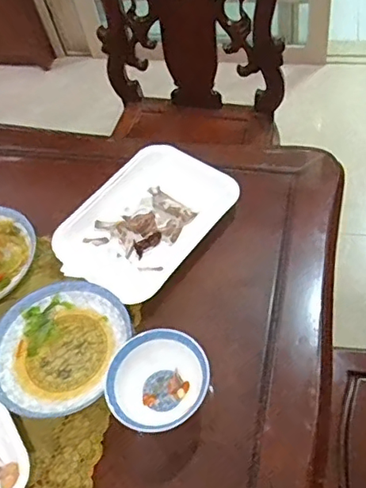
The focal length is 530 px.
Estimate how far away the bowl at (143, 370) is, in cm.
62.2
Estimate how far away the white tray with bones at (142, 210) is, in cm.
78.4
